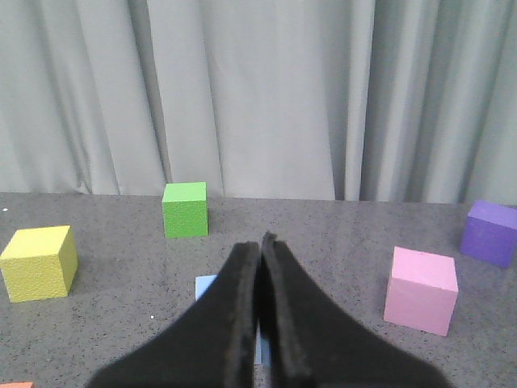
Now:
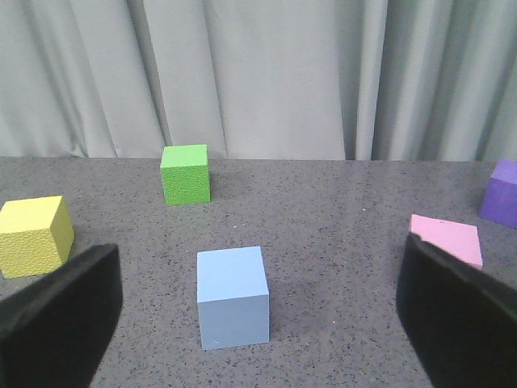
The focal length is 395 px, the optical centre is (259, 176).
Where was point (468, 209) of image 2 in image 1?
[449, 246]
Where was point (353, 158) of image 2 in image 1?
[342, 199]
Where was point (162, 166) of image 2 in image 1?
[164, 201]
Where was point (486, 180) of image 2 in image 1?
[465, 219]
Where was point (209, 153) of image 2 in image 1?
[208, 191]
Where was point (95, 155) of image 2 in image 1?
[99, 192]
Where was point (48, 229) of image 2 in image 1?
[56, 255]
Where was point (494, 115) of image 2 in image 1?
[472, 160]
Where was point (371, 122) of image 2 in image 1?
[358, 165]
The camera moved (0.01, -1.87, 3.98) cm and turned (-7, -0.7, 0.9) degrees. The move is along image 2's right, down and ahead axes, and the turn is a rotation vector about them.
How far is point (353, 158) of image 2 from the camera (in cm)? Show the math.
Match in image 1: (342, 199)
Lens distortion: small
Without the rotation = (342, 199) rotated by (7, 0.7, -0.9) degrees = (347, 149)
Parallax in y = 149 - 158 = -9 px, too small to triangulate
Depth ≈ 67.0 cm
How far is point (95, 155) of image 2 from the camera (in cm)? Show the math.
Match in image 1: (99, 192)
Lens distortion: small
Without the rotation = (99, 192) rotated by (7, 0.7, -0.9) degrees = (104, 146)
Parallax in x = 104 - 95 = 9 px, too small to triangulate
Depth ≈ 67.6 cm
